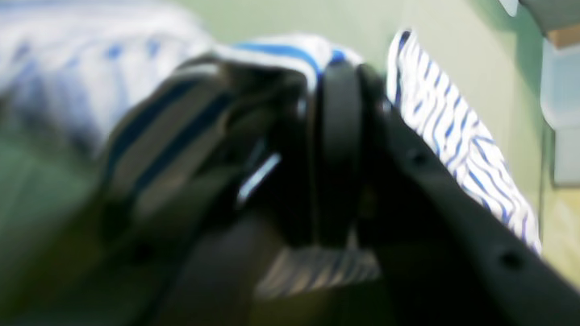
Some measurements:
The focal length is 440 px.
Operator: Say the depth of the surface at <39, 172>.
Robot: It's roughly 22.1 cm from the lens.
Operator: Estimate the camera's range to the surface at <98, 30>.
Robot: About 23.6 cm from the camera.
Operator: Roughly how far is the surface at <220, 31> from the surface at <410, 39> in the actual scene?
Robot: It comes to 21.1 cm.
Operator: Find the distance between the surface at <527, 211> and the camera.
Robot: The depth is 53.4 cm.
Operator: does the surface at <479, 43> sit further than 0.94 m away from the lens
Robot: no
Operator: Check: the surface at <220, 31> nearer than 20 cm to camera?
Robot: no
